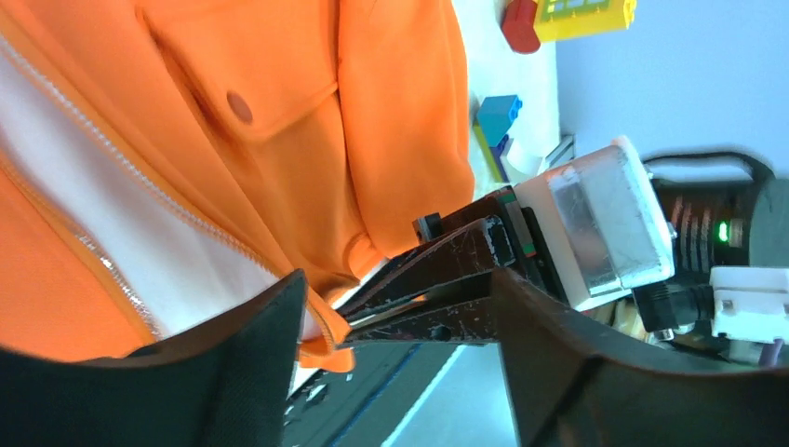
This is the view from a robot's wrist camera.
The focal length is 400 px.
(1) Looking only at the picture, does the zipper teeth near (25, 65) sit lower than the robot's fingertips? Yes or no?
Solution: No
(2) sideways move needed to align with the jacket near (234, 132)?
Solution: Left by 9.4 centimeters
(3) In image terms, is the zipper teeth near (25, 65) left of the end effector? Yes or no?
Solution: Yes
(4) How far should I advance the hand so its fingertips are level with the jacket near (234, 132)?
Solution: Approx. 10.2 centimeters
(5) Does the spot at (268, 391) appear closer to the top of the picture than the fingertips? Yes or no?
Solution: No
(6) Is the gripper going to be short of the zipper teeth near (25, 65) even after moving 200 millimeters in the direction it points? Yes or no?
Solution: No
